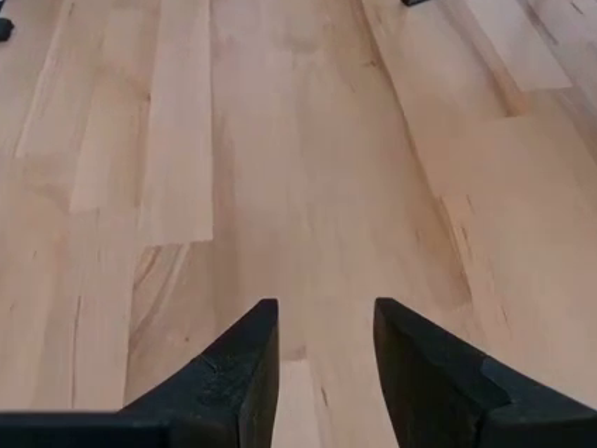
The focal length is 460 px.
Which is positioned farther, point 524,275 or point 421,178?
point 421,178

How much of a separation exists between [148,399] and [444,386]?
0.142ft

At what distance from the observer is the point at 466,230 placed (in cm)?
27.5

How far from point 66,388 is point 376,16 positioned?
37.3cm

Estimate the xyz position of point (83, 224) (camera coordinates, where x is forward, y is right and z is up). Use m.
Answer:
(0.280, -0.134, 0.000)

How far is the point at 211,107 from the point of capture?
34.1 centimetres

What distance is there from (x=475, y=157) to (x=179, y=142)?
0.203 m

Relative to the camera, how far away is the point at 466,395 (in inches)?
2.48

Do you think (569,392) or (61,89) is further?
(61,89)

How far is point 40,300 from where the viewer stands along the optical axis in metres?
0.249

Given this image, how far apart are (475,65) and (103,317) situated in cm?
32.6

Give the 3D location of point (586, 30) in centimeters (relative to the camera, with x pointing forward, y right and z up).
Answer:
(39.1, 24.2, 16.3)

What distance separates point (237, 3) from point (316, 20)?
3.09 inches

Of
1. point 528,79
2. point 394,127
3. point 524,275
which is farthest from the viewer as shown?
point 528,79

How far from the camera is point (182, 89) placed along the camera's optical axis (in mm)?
353

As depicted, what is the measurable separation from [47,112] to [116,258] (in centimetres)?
15.4

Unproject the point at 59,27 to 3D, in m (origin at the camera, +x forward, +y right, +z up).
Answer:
(0.406, -0.215, 0.176)

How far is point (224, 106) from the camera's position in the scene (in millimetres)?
342

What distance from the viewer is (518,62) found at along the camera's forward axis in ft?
1.203

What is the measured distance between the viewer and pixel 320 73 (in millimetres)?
362

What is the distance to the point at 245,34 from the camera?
394mm

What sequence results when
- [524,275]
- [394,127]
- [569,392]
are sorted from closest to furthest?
[569,392]
[524,275]
[394,127]
